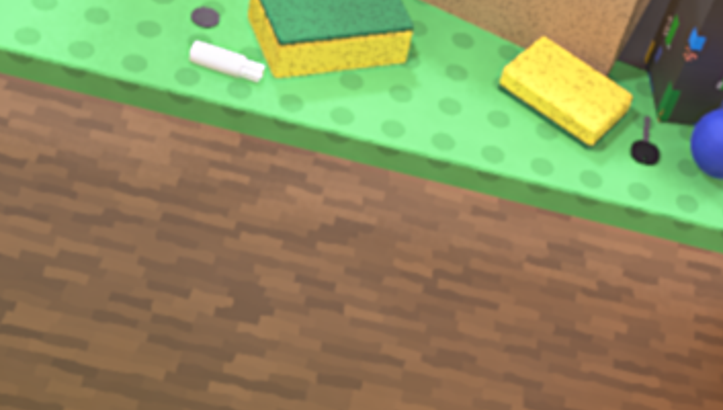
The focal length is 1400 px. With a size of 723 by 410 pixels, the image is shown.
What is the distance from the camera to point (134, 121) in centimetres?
204.1

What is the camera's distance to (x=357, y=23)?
3.672ft

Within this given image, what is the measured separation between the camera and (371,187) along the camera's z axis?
6.672ft

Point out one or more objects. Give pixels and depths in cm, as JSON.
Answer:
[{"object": "plug", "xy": [226, 62], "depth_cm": 110.7}]

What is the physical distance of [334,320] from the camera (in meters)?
1.869

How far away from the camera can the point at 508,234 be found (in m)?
2.017

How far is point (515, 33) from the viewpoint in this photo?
3.904 ft

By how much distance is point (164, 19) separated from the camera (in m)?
1.145

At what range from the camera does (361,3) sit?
1.136 metres
